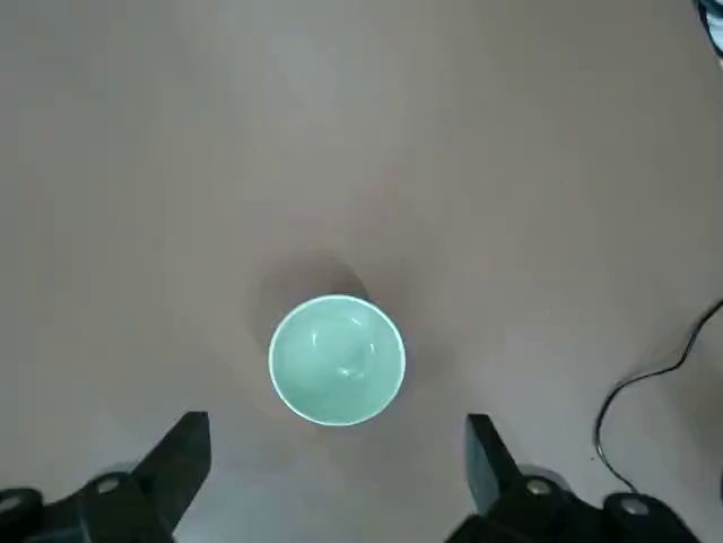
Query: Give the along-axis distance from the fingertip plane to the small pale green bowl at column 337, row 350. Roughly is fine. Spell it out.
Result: twenty-seven centimetres
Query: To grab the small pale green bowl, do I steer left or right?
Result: left
